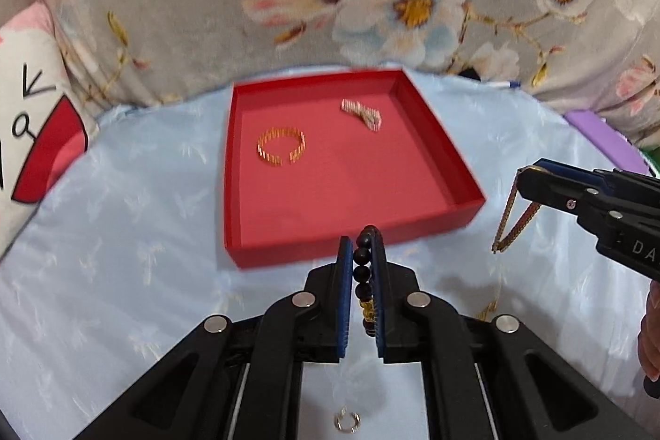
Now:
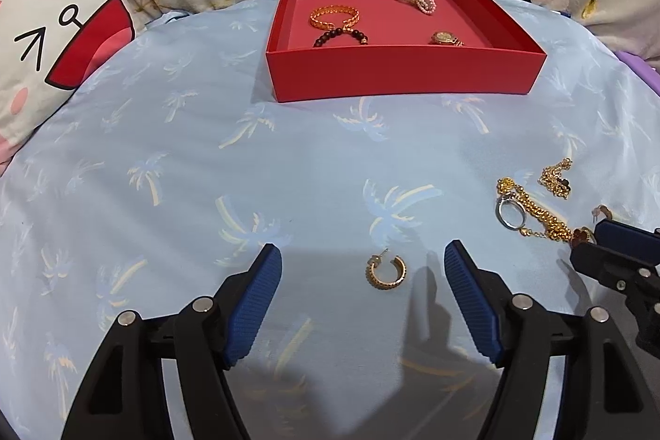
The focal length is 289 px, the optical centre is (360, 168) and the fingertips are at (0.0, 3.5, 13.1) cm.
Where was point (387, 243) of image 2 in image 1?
[345, 403]
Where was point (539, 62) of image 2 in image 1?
[479, 206]
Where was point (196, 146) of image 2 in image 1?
[181, 321]
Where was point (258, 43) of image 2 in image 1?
[210, 178]
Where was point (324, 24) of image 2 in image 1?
[272, 158]
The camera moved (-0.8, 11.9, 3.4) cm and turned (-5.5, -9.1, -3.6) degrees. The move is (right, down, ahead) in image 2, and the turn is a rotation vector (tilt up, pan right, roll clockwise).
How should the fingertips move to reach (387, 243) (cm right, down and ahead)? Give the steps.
Same point in image 1: (345, 403)
Lens distortion: too large to triangulate
Estimated depth: about 14.2 cm
Right of the camera = (x - centre x) * depth / focal length = (387 - 360) * 14.2 / 289 = 1.3 cm
Down from the camera = (y - centre y) * depth / focal length = (243 - 168) * 14.2 / 289 = 3.7 cm
From the fingertips = (right, down, depth) - fingertips = (1.3, 3.7, 14.2) - (0.0, 3.5, 13.1) = (1.3, 0.2, 1.1) cm
Would closing now pinch that exact spot? maybe
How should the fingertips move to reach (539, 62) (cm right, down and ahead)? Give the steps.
Same point in image 1: (479, 206)
Lens distortion: too large to triangulate
Estimated depth: about 21.2 cm
Right of the camera: about 16.2 cm
Down from the camera: about -9.7 cm
From the fingertips = (right, down, depth) - fingertips = (16.2, -9.7, 21.2) - (0.0, 3.5, 13.1) = (16.2, -13.2, 8.1) cm
Would closing now pinch that exact spot? no
